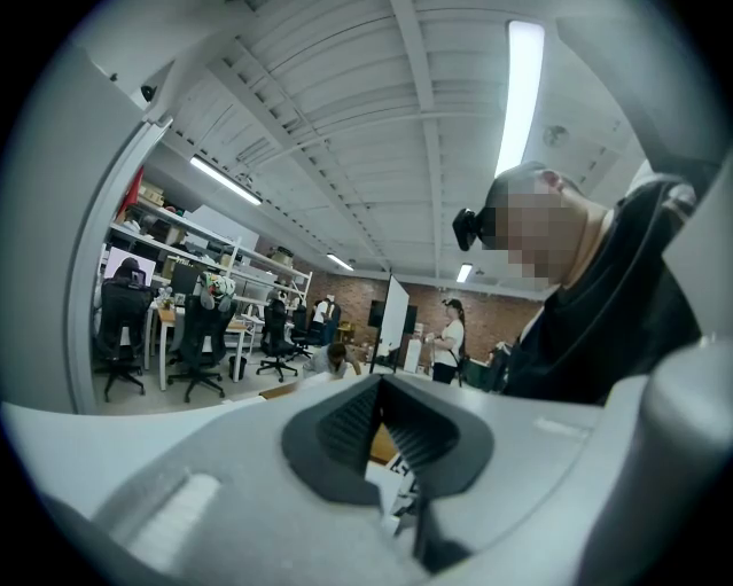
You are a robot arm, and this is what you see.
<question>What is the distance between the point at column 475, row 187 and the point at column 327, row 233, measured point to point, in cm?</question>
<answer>268.9 centimeters</answer>
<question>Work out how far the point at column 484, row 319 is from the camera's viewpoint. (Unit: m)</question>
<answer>3.425 meters</answer>
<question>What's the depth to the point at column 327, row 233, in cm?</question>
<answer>334.6 centimeters</answer>
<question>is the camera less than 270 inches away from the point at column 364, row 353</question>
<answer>yes</answer>
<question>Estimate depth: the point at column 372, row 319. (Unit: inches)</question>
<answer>161.1 inches</answer>
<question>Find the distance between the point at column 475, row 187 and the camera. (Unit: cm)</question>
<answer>149.5 centimeters</answer>
